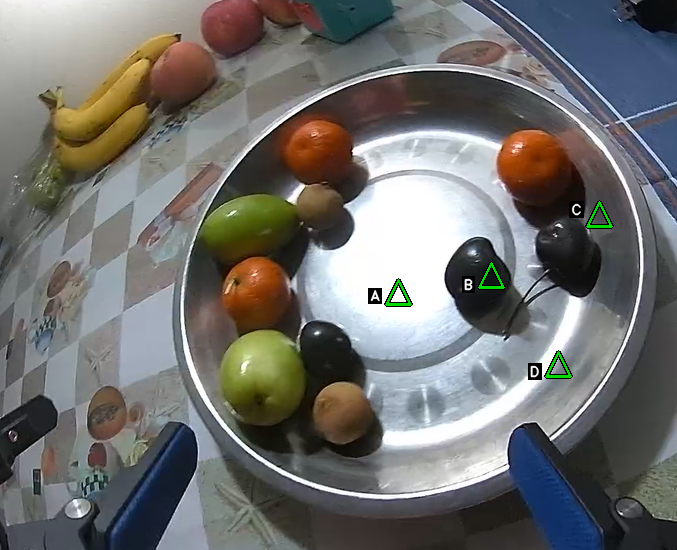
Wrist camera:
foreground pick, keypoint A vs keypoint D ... Keypoint D
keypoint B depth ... 15 cm
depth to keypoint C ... 15 cm
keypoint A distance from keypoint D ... 8 cm
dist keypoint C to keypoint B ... 6 cm
